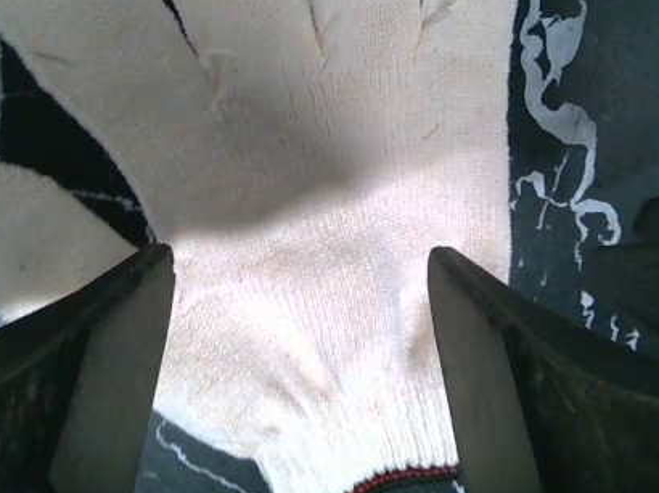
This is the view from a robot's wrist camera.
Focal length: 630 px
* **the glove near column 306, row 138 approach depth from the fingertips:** 2.5 centimeters
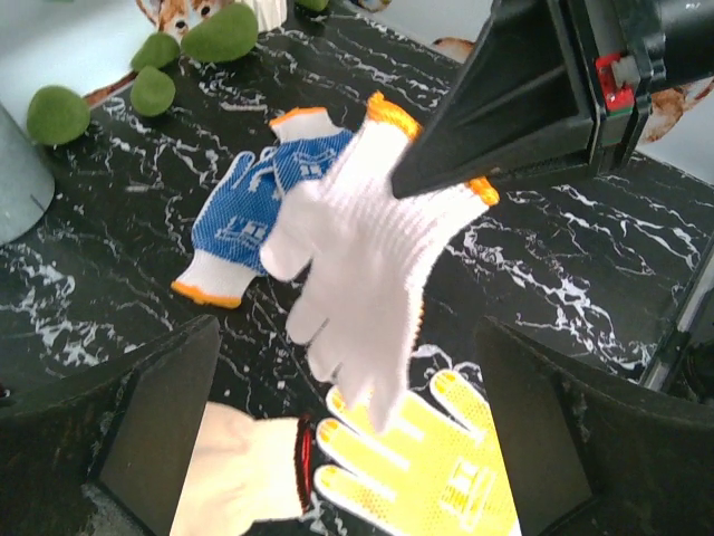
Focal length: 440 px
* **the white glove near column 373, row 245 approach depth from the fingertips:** 6.3 centimeters
